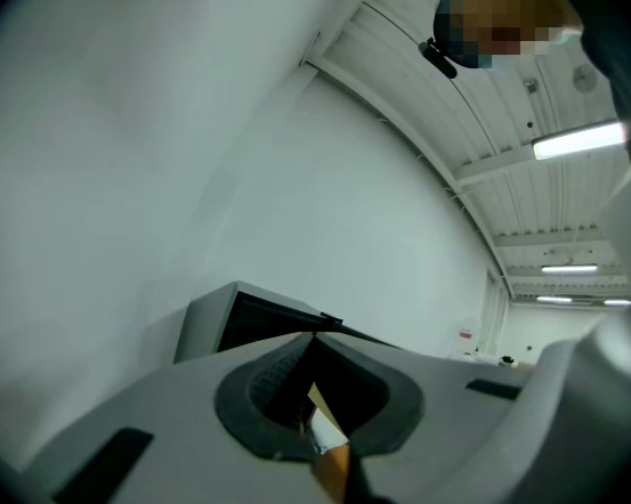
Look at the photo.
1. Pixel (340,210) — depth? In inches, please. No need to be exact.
44
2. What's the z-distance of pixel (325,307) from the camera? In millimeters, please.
1025
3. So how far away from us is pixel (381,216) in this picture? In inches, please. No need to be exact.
50
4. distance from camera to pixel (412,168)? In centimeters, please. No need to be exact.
154
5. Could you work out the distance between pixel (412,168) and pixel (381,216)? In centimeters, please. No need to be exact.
81
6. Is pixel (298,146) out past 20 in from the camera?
Yep.
